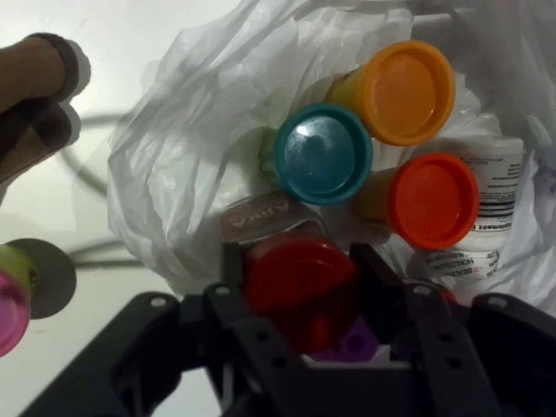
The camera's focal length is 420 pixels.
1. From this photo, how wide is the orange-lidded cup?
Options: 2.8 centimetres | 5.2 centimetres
5.2 centimetres
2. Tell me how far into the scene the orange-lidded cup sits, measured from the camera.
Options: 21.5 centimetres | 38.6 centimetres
21.5 centimetres
